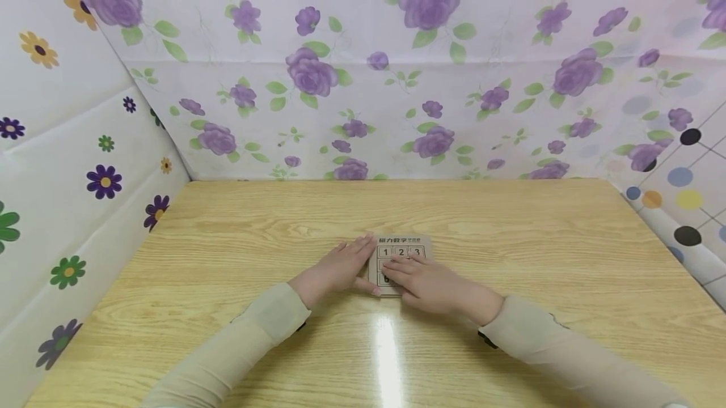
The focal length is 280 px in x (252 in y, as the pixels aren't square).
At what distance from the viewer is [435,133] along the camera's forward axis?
56.6cm

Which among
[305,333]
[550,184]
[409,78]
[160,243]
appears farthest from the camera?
[550,184]

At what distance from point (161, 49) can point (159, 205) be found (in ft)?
1.089

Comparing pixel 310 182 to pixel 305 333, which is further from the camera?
pixel 310 182

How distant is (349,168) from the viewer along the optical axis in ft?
2.112

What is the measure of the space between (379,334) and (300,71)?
0.486m

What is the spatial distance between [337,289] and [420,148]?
367 millimetres

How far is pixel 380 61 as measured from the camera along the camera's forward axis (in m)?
0.455

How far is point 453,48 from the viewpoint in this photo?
1.449ft

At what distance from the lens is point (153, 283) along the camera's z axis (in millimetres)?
490

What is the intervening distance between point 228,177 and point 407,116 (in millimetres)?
446

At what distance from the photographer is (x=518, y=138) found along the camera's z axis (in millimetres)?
575

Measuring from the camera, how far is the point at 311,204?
621 millimetres

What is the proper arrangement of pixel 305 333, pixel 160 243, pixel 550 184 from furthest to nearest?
pixel 550 184 > pixel 160 243 > pixel 305 333

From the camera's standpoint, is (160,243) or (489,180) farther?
(489,180)

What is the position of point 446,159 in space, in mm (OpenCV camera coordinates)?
(183, -112, 623)

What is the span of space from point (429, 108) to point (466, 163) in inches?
7.12

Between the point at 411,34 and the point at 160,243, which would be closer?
the point at 411,34

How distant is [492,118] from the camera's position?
53.7 cm

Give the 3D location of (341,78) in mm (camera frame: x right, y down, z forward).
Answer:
(-41, -242, 477)

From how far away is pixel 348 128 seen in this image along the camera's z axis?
553 mm

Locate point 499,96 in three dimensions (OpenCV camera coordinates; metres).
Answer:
(0.244, -0.219, 0.505)

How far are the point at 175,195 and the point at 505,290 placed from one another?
2.339 feet
